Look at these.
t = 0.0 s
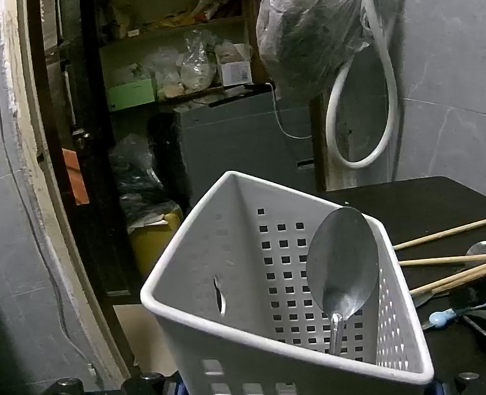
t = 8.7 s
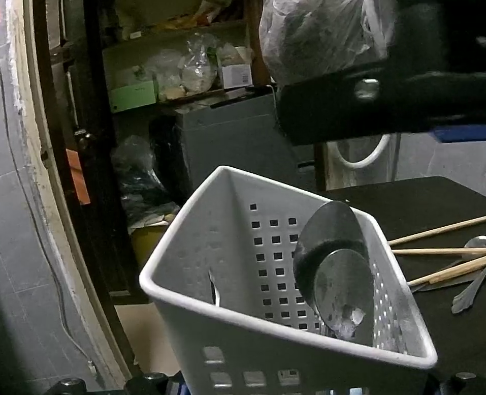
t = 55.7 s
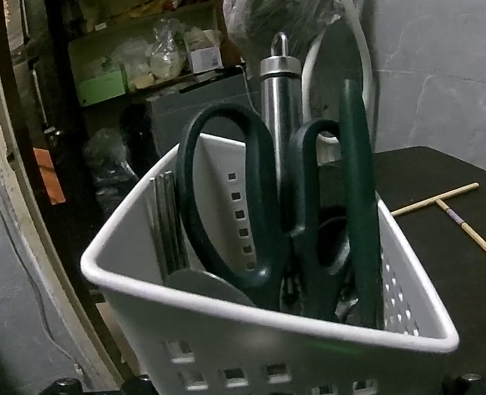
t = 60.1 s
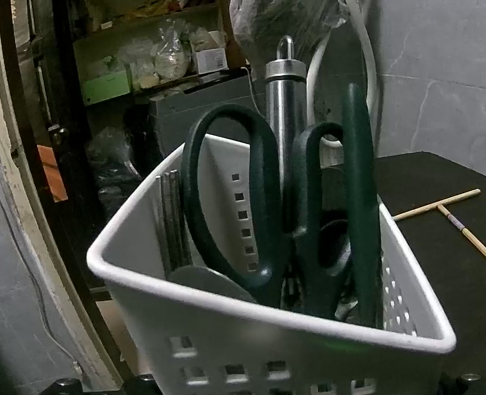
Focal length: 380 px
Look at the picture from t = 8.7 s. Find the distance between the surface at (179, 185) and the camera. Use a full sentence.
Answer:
The camera is separated from the surface at (179, 185) by 68 inches.
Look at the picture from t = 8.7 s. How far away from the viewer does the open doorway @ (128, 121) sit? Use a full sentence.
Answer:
The open doorway @ (128, 121) has a depth from the camera of 78 inches.
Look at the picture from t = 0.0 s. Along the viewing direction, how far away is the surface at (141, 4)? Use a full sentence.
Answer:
The camera is separated from the surface at (141, 4) by 73 inches.
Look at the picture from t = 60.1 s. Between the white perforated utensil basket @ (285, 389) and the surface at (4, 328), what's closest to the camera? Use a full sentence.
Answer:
Between the white perforated utensil basket @ (285, 389) and the surface at (4, 328), the lens is nearest to the white perforated utensil basket @ (285, 389).
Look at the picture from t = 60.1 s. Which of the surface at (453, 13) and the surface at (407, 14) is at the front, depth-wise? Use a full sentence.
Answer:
Of the surface at (453, 13) and the surface at (407, 14), nearest the camera position is the surface at (453, 13).
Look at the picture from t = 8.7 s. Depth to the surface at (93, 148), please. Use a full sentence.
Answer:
In camera coordinates, the surface at (93, 148) has a depth of 62 inches.
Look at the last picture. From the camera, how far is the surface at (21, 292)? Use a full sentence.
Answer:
The picture puts the surface at (21, 292) at a depth of 33 inches.
